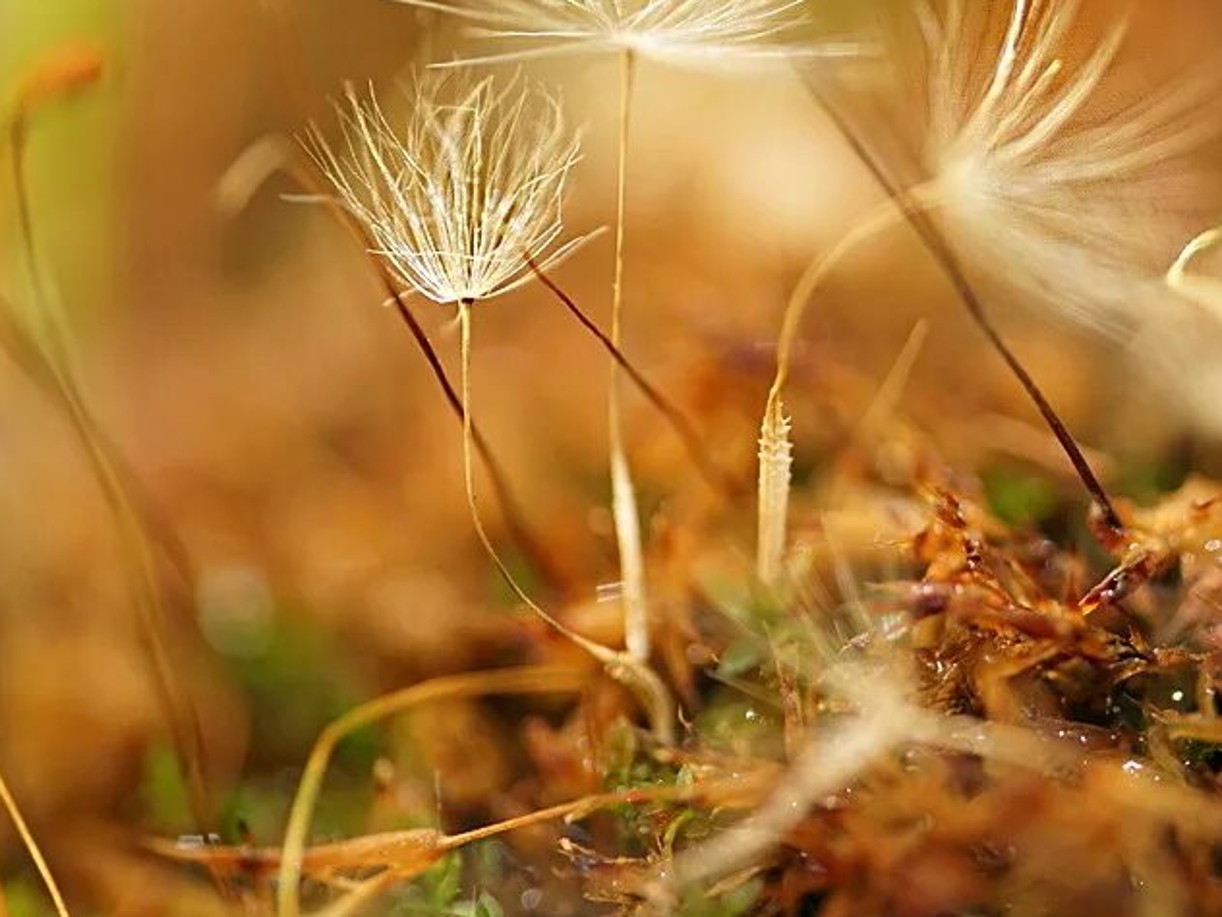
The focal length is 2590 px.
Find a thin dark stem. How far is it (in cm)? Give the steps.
Pixel: (977, 312)
Edges: (805, 70), (1126, 534)
Size in the image = √((1126 - 805)² + (534 - 70)²) = 564 px
True size ≈ 1.2 cm
Depth = focal length · true size / size in the image = 2590 · 1.2 / 564 = 5.5 cm
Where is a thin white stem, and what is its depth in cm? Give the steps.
Pixel: (615, 436)
Edges: (623, 51), (629, 658)
Size in the image = √((629 - 623)² + (658 - 51)²) = 607 px
True size ≈ 1.3 cm
Depth = focal length · true size / size in the image = 2590 · 1.3 / 607 = 5.5 cm
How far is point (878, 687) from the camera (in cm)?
5.2
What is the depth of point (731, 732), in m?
0.05
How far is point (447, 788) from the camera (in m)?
0.06
